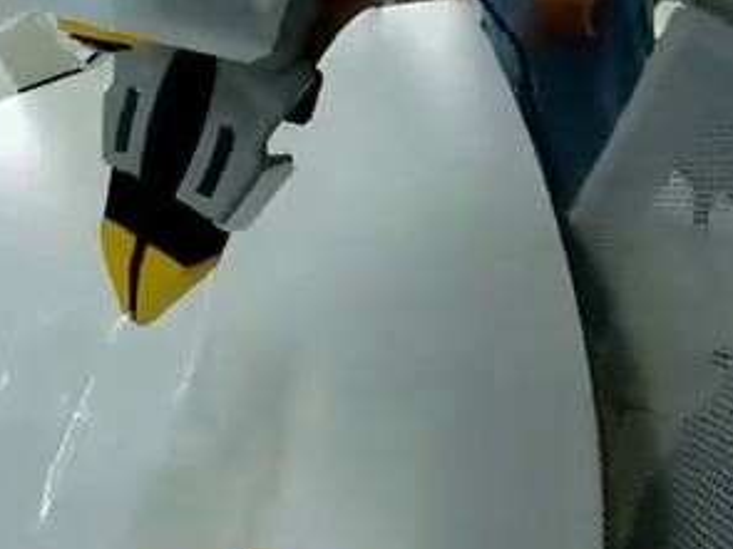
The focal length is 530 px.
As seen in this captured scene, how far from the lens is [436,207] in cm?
36.1

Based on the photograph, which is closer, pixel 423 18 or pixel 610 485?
pixel 610 485

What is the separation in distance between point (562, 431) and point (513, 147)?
0.799ft

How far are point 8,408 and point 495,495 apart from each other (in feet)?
0.976

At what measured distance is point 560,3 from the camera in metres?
0.545

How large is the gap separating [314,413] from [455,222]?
6.35 inches

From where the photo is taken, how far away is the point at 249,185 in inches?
7.11

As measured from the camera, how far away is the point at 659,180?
25.1 centimetres

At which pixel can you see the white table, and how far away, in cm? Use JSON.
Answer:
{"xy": [366, 386], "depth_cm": 26.4}

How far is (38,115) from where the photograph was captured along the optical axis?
0.711 metres

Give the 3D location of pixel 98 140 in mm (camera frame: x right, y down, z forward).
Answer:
(-312, -168, 559)

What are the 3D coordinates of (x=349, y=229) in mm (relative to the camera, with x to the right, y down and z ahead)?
(-11, -30, 357)

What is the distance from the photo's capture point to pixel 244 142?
0.570 ft

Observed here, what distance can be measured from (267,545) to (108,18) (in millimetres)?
209

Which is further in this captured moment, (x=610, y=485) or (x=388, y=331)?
(x=388, y=331)

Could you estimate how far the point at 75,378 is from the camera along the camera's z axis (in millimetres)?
290

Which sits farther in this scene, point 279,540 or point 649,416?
point 649,416

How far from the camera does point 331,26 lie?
165 mm
